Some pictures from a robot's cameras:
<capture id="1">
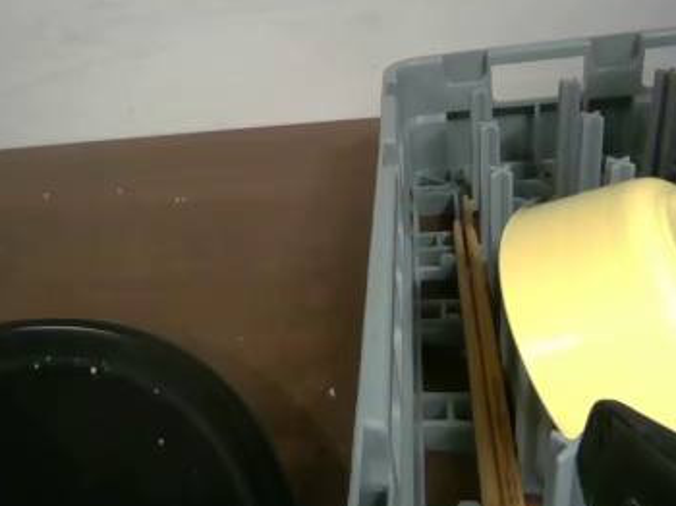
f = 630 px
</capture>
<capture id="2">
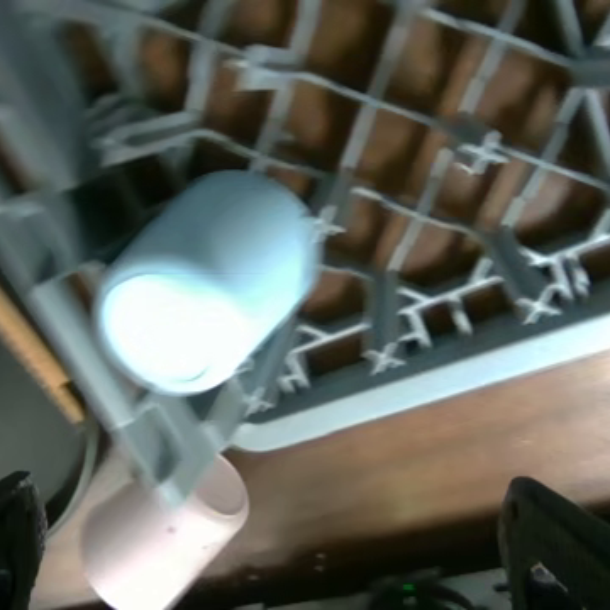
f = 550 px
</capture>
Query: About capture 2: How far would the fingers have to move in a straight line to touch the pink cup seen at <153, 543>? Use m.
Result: Something like 0.239 meters.
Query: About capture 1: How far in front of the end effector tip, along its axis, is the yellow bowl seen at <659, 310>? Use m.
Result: Roughly 0.084 meters.
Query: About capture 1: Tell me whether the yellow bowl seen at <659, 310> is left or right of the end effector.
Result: Right, I think.
